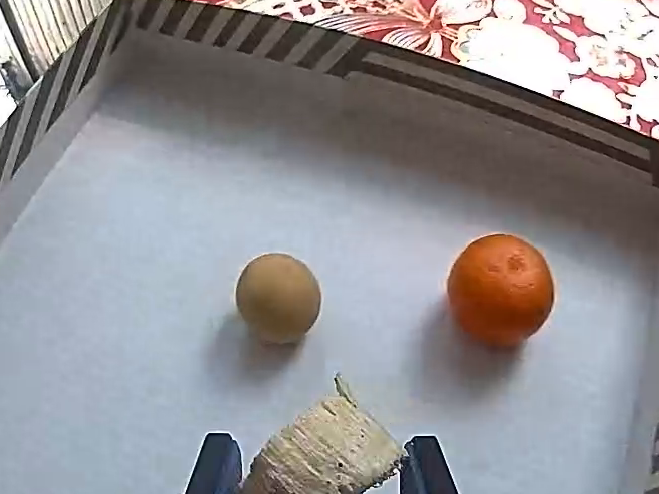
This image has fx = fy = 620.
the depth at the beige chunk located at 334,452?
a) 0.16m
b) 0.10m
b
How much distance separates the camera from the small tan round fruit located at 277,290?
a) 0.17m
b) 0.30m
a
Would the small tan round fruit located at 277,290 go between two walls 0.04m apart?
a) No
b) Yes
b
